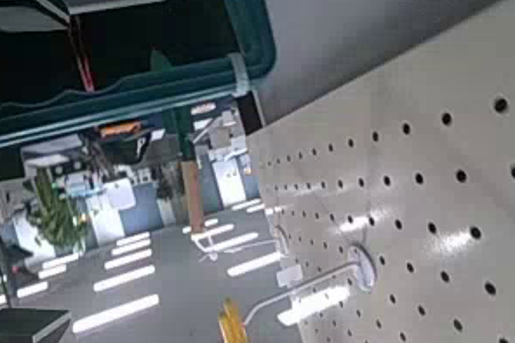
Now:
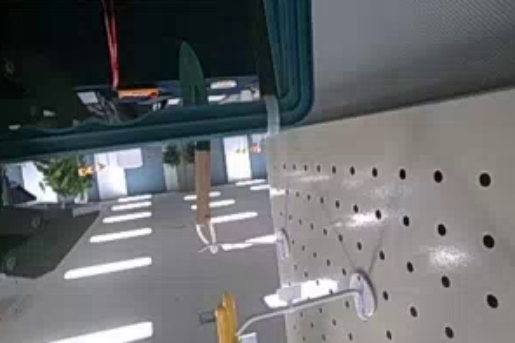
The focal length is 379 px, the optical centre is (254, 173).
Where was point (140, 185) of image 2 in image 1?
[136, 224]
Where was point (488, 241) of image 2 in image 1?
[460, 176]
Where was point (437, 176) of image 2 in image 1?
[406, 129]
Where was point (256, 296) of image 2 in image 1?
[269, 316]
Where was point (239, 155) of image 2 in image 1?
[230, 179]
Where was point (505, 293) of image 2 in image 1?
[484, 221]
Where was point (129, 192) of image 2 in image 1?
[127, 233]
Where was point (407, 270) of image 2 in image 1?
[397, 228]
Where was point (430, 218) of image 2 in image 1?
[407, 171]
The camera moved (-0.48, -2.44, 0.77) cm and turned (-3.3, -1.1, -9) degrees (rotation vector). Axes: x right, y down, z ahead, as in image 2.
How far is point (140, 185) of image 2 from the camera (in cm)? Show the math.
Match in image 1: (136, 224)
Lens distortion: small
Without the rotation = (136, 224) rotated by (3.3, 1.1, 9) degrees = (140, 184)
Parallax in y = 184 - 185 = -1 px, too small to triangulate
Depth ≈ 606.8 cm
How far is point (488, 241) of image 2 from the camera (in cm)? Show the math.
Match in image 1: (460, 176)
Lens distortion: small
Without the rotation = (460, 176) rotated by (3.3, 1.1, 9) degrees = (468, 187)
Parallax in y = 187 - 241 = -54 px
Pixels from centre = 187 - 173 = 14 px
Depth = (focal length × move down - pixels from centre × move ahead) / parallax = (379 × (-2.44) - 14 × 0.77) / (-54) = (-924.76 - 10.78) / (-54) = -935.54 / (-54) = 17.3 cm
